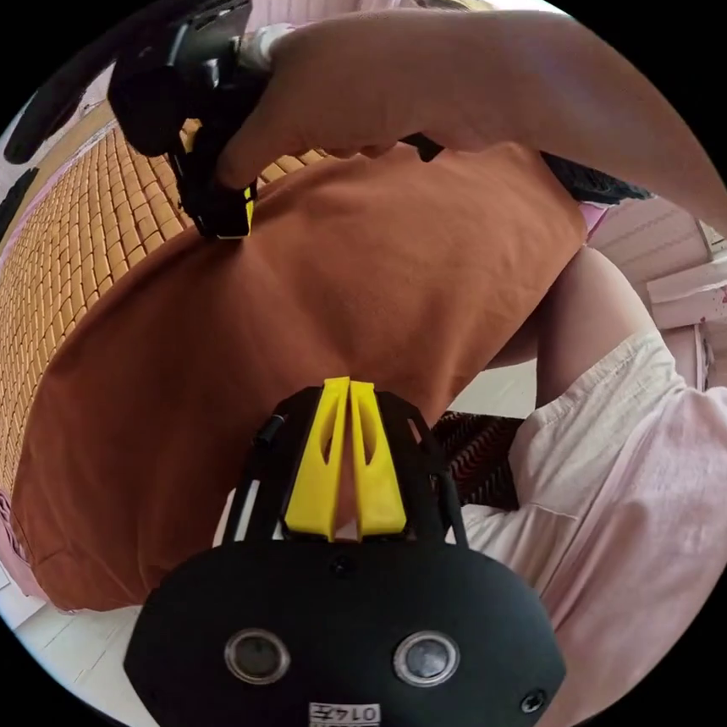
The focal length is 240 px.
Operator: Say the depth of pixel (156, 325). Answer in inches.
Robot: 6.7 inches
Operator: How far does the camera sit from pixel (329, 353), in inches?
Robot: 8.0 inches
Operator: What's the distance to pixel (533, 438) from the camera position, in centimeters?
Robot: 23.4 centimeters
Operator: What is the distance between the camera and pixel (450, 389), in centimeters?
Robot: 23.0 centimeters
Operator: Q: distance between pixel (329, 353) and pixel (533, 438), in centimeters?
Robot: 25.4 centimeters
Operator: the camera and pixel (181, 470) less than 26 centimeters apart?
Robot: Yes
